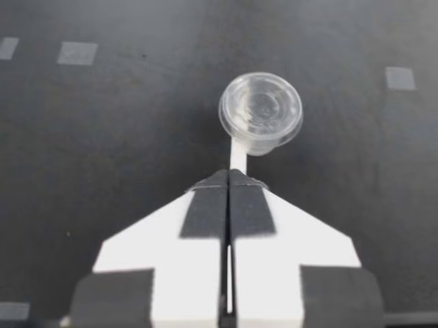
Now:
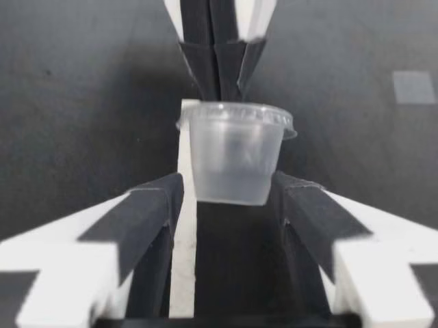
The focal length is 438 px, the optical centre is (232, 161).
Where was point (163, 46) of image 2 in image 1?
[224, 41]
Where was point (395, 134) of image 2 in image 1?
[385, 109]
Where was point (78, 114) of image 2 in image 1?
[165, 83]
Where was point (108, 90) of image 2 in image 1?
[185, 69]
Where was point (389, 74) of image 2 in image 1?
[383, 69]
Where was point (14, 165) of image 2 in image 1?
[122, 114]
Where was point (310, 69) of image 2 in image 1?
[327, 62]
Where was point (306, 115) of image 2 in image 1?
[323, 92]
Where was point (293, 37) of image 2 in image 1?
[316, 40]
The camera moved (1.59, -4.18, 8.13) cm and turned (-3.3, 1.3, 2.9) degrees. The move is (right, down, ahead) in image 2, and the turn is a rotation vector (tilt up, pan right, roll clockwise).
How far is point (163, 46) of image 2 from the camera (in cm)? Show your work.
Same point in image 1: (224, 41)
Lens distortion: small
Without the rotation = (224, 41) rotated by (3.3, -1.3, -2.9) degrees = (207, 14)
Shift in x = 207 − 163 = 44 px
Pixels from centre = 207 − 232 = -25 px
Depth = (focal length × move right − pixels from centre × move ahead) ÷ shift = (438 × 1.59 − (-25) × 8.13) ÷ 44 = (696.42 − (-203.25)) ÷ 44 = 899.67 ÷ 44 = 20.4 cm
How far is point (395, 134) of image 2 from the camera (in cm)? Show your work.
Same point in image 1: (385, 109)
Lens distortion: small
Without the rotation = (385, 109) rotated by (3.3, -1.3, -2.9) degrees = (372, 76)
Shift in y = 76 − 134 = -58 px
Pixels from centre = 76 − 161 = -85 px
Depth = (focal length × move down − pixels from centre × move ahead) ÷ shift = (438 × (-4.18) − (-85) × 8.13) ÷ (-58) = (-1830.84 − (-691.05)) ÷ (-58) = -1139.79 ÷ (-58) = 19.7 cm
